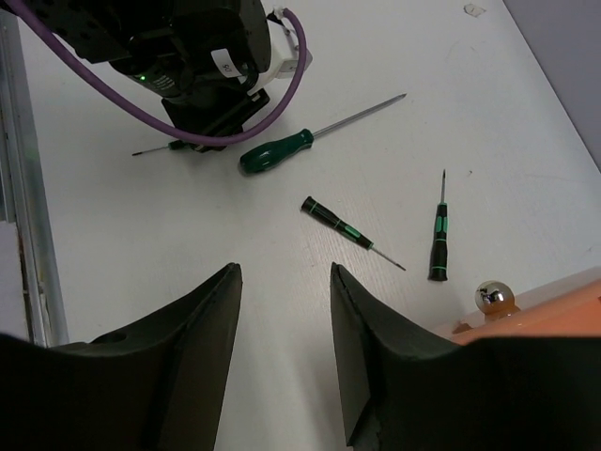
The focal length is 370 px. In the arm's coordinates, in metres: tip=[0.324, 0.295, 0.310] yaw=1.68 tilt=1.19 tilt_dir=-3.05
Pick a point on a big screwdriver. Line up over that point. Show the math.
Big screwdriver: at (277, 152)
Going straight down, the gripper lands at: (284, 319)
Gap right in the picture ≈ -0.012 m
Gap up in the picture ≈ 0.196 m
Picture right, in the arm's axes = (cos(yaw), sin(yaw)) = (cos(1.68), sin(1.68)) = (-0.109, 0.994)
Picture up, in the arm's axes = (-sin(yaw), cos(yaw)) = (-0.994, -0.109)
Move = gap right · picture right + gap up · picture up = -0.012 · (-0.109, 0.994) + 0.196 · (-0.994, -0.109) = (-0.194, -0.033) m
Goal = tip + move = (0.324, 0.295) + (-0.194, -0.033) = (0.130, 0.262) m
Length of the move = √((-0.194)² + (-0.033)²) = 0.197 m
Lined up before moving (within 0.02 m)? 0.197 ≥ 0.02, so no
